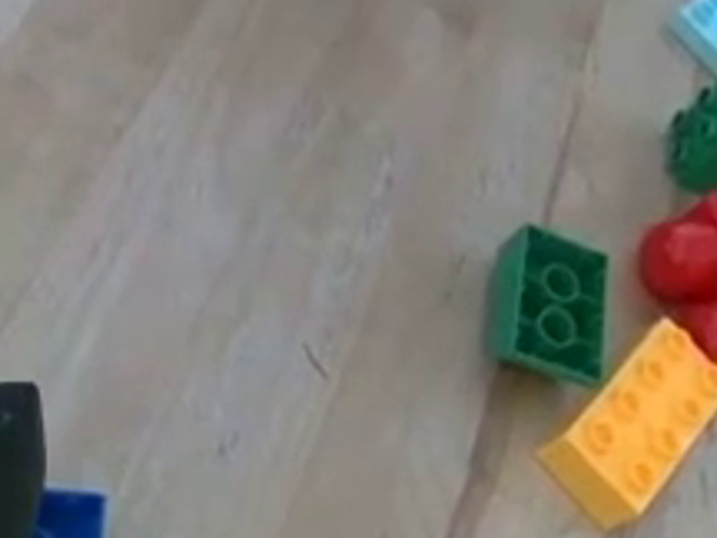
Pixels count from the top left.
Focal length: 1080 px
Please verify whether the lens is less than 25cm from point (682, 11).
No

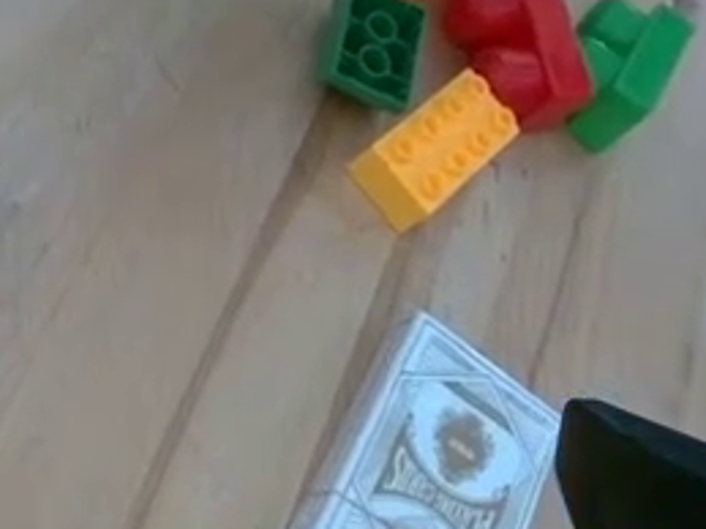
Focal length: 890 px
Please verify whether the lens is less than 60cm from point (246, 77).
Yes

